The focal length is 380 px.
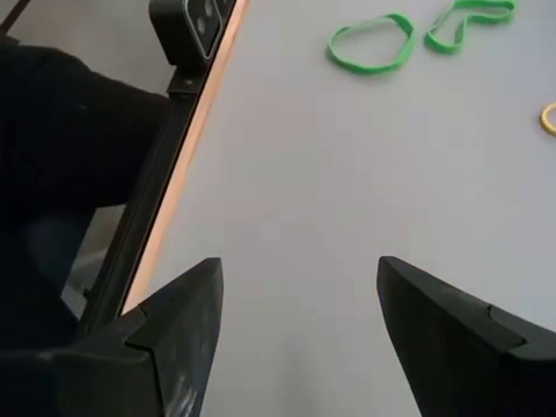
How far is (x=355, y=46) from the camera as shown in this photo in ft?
0.87

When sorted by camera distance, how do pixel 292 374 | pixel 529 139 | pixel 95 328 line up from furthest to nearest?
1. pixel 529 139
2. pixel 95 328
3. pixel 292 374

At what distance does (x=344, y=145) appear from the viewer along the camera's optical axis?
0.741 ft

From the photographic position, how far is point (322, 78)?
0.832 feet

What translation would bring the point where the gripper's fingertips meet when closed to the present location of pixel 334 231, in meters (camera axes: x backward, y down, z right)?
(-0.091, -0.006, 0.022)

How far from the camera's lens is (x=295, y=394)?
166 mm

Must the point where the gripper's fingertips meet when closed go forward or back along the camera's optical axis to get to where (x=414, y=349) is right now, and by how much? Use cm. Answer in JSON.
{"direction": "back", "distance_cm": 2.3}

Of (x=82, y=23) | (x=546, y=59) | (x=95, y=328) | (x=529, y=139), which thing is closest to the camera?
(x=95, y=328)

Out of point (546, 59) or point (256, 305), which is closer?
point (256, 305)

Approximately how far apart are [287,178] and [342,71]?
0.09 meters

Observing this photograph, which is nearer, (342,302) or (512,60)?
(342,302)

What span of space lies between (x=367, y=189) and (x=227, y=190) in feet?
0.26

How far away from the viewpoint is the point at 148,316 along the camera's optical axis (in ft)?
0.22

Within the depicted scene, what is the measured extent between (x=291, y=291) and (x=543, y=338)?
5.18 inches

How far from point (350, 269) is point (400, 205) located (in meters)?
0.04

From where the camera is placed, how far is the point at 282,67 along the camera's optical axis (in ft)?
0.86

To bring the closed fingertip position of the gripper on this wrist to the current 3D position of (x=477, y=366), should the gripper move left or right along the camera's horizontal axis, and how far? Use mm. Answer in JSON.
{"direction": "right", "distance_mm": 27}

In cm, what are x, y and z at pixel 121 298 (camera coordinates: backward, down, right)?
(-19.6, 4.7, -8.3)

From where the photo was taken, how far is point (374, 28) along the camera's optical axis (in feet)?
0.89

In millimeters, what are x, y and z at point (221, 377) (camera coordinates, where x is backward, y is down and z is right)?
(-172, 78, -26)

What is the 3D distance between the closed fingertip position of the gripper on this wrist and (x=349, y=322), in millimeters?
81

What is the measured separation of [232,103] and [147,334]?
0.21 metres

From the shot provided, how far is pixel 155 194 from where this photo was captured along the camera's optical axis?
0.22m

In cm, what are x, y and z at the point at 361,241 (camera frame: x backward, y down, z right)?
(-19.6, 1.7, 4.3)

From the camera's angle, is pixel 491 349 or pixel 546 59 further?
pixel 546 59

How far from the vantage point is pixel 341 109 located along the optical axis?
23.9 centimetres

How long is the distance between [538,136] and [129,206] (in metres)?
0.24
